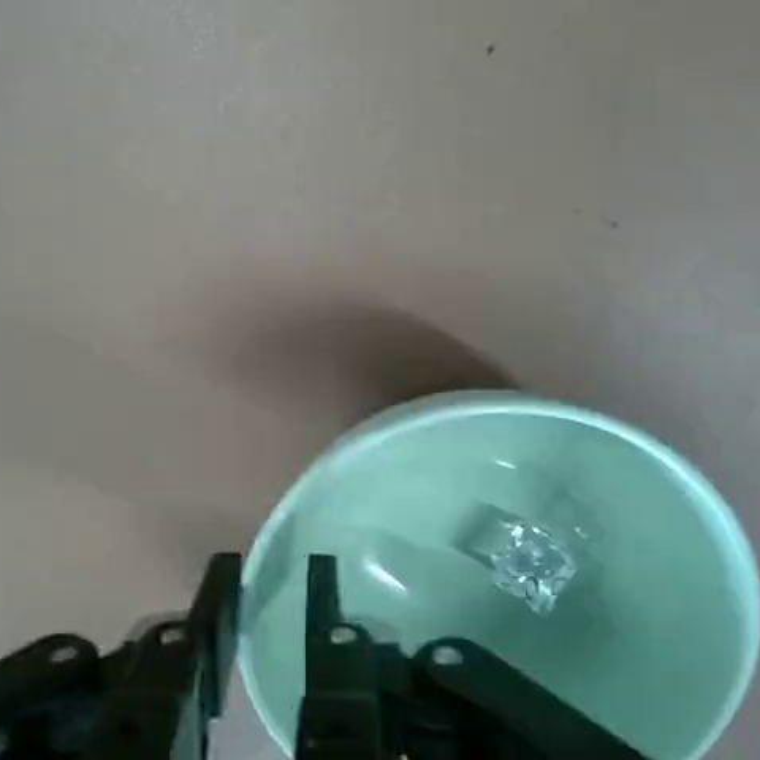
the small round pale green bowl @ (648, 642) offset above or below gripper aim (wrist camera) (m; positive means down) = 0.02
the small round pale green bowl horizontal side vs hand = right
